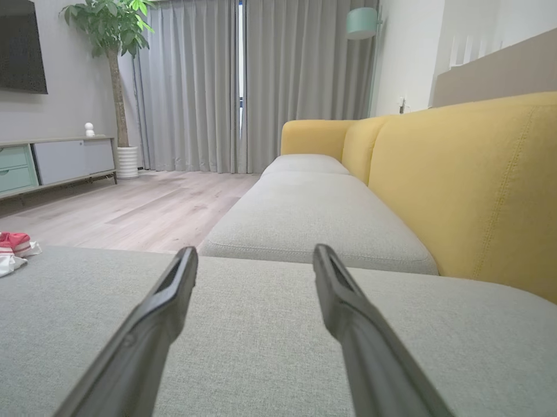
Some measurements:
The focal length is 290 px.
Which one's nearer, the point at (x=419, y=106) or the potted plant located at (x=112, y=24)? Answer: The point at (x=419, y=106).
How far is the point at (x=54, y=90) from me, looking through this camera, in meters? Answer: ~2.488 m.
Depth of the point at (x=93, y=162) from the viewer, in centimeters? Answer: ~254.2 cm.
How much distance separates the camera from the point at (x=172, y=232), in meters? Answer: ~1.642 m.
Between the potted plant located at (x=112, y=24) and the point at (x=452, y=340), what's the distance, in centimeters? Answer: ~360.0 cm.
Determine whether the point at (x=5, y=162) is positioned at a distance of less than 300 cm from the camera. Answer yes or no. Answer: Yes.
